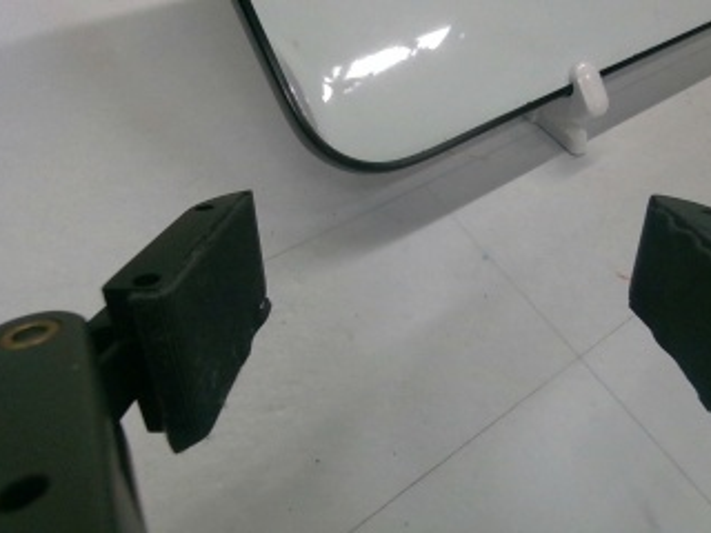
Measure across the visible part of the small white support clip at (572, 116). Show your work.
Physical size ~ 3.2 cm
Opposite edges: (554, 138), (603, 83)
Apparent size = sqrt((603 - 554)**2 + (138 - 83)**2) = 74 px
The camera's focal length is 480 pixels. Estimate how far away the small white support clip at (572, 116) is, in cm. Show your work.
Depth = focal length * physical size / apparent size = 480 * 3.2 / 74 = 20.8 cm
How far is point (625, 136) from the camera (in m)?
0.229
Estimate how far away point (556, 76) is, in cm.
19.4
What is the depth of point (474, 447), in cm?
14.6
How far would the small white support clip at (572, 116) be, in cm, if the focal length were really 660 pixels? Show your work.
Depth = focal length * physical size / apparent size = 660 * 3.2 / 74 = 28.5 cm
